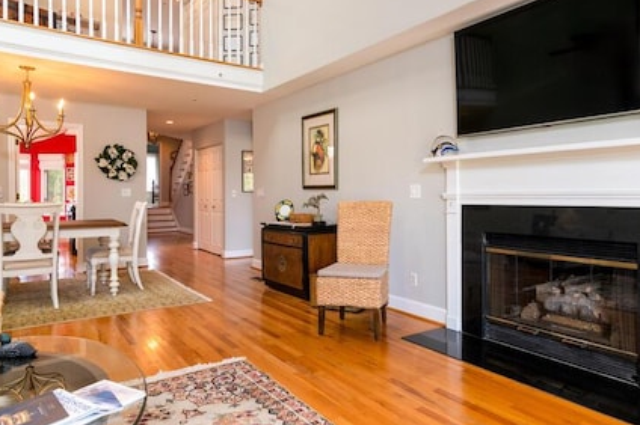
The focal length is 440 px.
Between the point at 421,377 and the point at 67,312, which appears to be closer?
the point at 421,377

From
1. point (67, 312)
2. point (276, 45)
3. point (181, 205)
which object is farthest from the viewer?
point (181, 205)

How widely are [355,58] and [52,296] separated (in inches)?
150

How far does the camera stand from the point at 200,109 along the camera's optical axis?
22.3 ft

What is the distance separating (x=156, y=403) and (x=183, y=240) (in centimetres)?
869

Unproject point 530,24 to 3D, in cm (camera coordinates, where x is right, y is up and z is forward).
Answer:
(143, 127, 282)

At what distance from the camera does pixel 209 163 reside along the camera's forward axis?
8546 millimetres

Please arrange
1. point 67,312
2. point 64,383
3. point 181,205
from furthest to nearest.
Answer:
point 181,205
point 67,312
point 64,383

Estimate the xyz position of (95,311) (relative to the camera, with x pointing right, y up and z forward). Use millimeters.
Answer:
(-2087, -920, 4365)

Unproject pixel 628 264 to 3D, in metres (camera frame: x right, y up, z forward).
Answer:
(1.80, -0.30, 2.44)

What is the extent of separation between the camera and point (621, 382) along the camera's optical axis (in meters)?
2.48

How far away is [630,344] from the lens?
8.24ft

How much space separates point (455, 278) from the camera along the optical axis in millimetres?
3482

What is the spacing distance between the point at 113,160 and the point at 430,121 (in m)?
5.04

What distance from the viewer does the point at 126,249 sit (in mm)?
5248

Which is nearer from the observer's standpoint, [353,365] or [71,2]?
[353,365]

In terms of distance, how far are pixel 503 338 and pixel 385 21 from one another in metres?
2.70

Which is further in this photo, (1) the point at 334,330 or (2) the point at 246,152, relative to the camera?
(2) the point at 246,152

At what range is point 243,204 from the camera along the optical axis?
7843 mm

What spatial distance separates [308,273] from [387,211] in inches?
47.3

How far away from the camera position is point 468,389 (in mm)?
2493

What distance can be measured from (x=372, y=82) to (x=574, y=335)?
2.86 metres

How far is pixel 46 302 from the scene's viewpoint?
15.6 feet
